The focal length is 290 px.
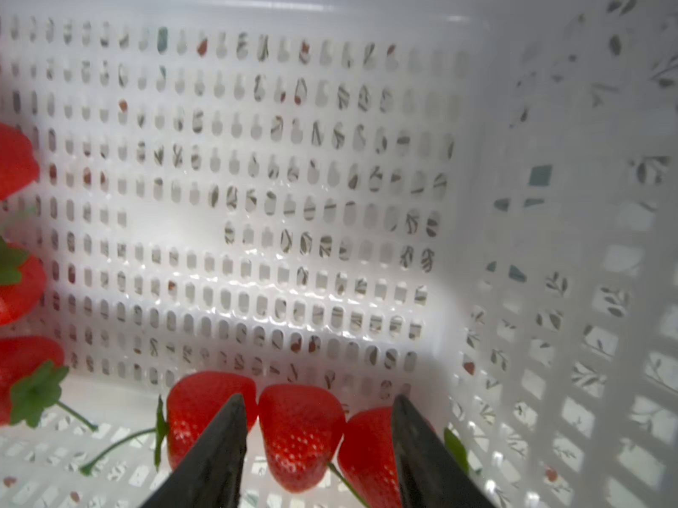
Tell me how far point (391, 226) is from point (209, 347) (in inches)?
4.48

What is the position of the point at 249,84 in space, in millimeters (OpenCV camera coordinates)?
(-42, -73, 128)

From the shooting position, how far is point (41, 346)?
13.8cm

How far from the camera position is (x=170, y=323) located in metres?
0.15

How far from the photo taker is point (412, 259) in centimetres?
13.8

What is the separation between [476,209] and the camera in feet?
0.44

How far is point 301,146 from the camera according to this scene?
13.2cm

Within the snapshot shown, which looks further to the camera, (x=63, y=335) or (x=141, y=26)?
(x=63, y=335)

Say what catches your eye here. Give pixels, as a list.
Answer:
- white basket (587, 263)

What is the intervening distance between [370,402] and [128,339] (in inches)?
5.42

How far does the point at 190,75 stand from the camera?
0.13 metres

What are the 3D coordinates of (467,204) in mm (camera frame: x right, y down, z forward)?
(58, -21, 133)

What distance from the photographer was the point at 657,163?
0.272 ft

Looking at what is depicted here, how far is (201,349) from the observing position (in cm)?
15.3

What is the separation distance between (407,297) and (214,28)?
0.480 ft

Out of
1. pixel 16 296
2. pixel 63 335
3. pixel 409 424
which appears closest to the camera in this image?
pixel 409 424

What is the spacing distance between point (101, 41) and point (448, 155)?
0.17 m

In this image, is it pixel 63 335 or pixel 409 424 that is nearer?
pixel 409 424
